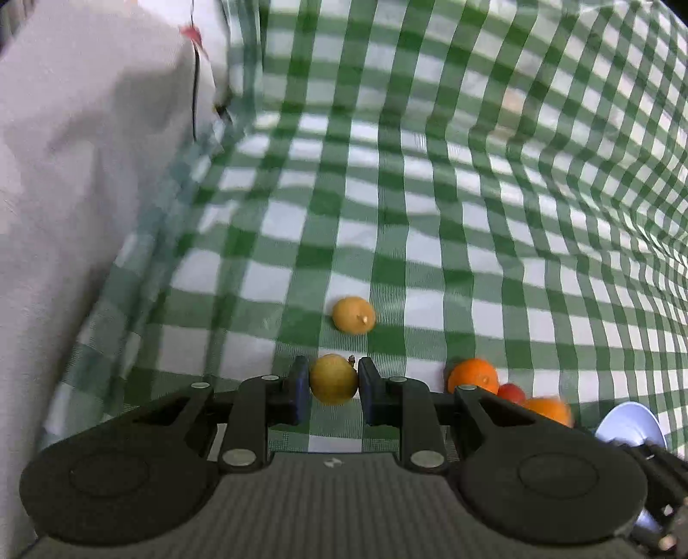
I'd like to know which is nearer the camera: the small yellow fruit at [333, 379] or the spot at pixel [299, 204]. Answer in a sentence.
In this photo, of the small yellow fruit at [333, 379] and the spot at pixel [299, 204], the one closer to the camera is the small yellow fruit at [333, 379].
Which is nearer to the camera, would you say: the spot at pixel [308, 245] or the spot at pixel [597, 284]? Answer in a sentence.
Depth-wise, of the spot at pixel [308, 245] and the spot at pixel [597, 284], the nearer is the spot at pixel [308, 245].
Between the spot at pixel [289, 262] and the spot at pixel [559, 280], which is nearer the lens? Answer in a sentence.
Comparing how far the spot at pixel [559, 280] and the spot at pixel [289, 262] are from the camera, the nearer is the spot at pixel [289, 262].
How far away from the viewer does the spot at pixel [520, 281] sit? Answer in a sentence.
The z-distance from the camera to the spot at pixel [520, 281] is 268 millimetres.
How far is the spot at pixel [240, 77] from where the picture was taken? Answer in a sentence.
The camera is separated from the spot at pixel [240, 77] by 273 millimetres.
